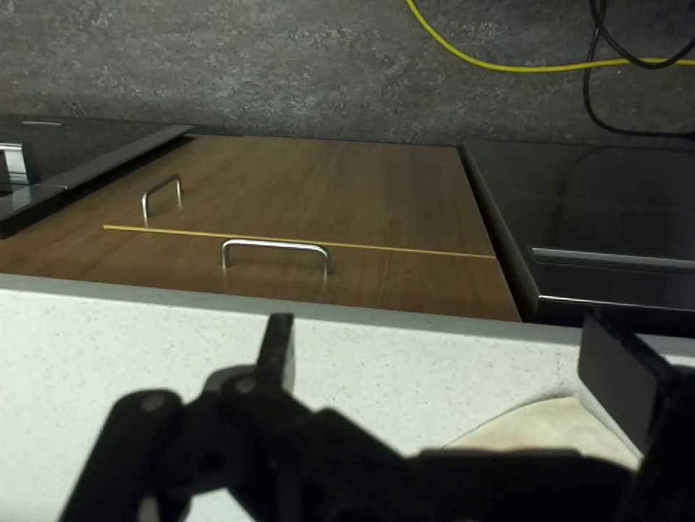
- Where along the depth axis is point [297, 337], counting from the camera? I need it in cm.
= 41.7
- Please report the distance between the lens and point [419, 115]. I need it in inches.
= 47.0
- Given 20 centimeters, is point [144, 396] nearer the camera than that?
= yes
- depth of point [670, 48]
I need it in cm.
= 109.1
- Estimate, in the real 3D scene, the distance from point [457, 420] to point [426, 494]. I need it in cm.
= 37.5
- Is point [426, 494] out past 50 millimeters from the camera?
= yes
